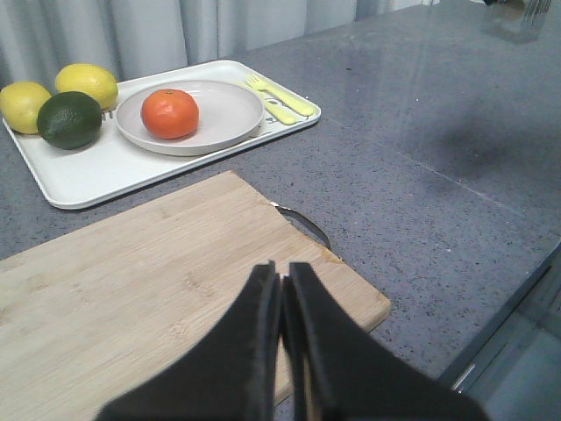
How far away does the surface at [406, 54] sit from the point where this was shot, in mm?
862
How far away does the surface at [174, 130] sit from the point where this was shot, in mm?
540
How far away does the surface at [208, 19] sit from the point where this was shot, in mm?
787
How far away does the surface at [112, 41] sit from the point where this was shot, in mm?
723
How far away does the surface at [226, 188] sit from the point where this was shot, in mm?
466
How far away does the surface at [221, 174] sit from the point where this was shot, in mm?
488
